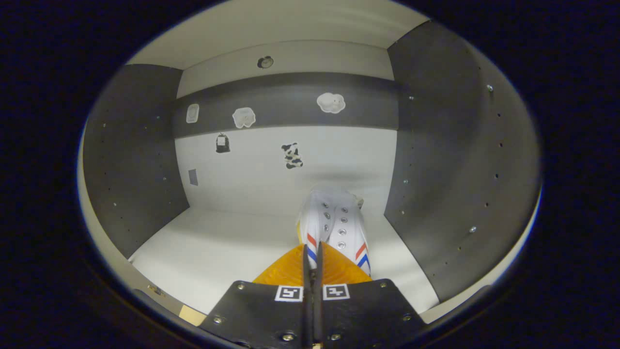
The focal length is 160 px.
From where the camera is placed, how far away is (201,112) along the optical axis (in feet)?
0.827

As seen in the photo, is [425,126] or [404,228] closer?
[425,126]

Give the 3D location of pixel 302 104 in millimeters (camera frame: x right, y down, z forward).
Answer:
(-14, -150, 251)

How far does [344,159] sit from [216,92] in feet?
1.026

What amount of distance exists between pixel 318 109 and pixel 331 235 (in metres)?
0.231

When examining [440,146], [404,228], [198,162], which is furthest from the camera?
[198,162]

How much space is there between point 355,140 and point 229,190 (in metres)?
0.289

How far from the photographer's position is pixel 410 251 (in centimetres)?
19.2

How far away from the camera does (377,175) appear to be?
0.296 m

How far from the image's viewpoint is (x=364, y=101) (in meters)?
0.245

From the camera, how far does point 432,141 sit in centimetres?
15.8

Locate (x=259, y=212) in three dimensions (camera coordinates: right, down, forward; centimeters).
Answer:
(-11.3, 8.5, 32.3)

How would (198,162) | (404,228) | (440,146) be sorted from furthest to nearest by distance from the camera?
1. (198,162)
2. (404,228)
3. (440,146)

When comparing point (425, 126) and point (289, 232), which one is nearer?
point (425, 126)

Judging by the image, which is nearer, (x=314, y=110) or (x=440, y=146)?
(x=440, y=146)

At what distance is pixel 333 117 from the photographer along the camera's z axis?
0.259 metres

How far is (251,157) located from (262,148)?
32mm

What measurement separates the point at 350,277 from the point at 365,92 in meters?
0.308

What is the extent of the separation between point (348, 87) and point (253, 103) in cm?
17.9

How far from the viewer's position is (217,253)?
183 millimetres

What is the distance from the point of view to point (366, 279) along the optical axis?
0.252 feet

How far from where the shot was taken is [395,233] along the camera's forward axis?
0.250 metres

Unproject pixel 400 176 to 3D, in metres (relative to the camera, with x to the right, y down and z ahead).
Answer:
(0.168, -0.005, 0.260)
